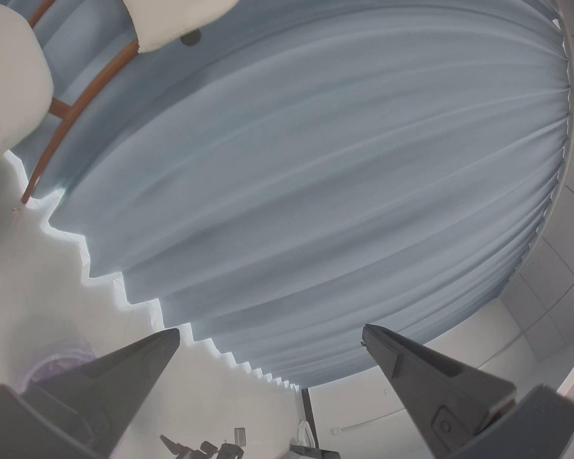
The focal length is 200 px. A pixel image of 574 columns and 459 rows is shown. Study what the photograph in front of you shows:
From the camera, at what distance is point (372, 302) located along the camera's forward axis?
869 millimetres

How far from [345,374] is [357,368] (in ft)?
0.706

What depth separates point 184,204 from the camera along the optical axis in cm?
40.8

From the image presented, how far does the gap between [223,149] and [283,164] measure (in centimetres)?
14.7

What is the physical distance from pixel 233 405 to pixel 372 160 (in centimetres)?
135.6

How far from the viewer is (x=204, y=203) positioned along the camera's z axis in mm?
400

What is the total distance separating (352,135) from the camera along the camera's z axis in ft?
1.230

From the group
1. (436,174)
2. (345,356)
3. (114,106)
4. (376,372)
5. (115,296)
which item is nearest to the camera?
(114,106)

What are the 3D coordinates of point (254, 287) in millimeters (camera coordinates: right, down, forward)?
(-110, 203, 650)

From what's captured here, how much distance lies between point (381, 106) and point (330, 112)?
120 millimetres

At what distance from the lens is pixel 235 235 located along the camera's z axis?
1.708 ft

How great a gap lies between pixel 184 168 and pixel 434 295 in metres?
1.399

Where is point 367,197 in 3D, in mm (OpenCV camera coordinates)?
(207, -81, 485)

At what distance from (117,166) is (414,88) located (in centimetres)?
72.0

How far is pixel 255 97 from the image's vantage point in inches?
13.21

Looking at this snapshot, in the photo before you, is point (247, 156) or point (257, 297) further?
point (257, 297)

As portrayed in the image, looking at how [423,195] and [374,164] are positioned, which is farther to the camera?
[423,195]

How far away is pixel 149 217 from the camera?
421mm

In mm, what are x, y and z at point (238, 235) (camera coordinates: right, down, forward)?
(-132, 15, 519)

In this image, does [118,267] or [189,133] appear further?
[118,267]

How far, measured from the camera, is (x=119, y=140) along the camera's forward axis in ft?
1.006

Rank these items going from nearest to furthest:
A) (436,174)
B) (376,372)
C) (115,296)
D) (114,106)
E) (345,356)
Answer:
1. (114,106)
2. (436,174)
3. (115,296)
4. (345,356)
5. (376,372)

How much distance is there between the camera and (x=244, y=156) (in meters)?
0.402
